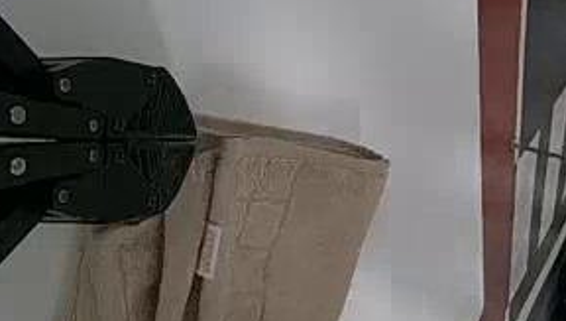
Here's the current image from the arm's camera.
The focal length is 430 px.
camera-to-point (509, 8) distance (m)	2.5
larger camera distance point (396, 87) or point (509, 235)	point (509, 235)
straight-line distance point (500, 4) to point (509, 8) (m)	0.2
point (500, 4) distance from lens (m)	2.4
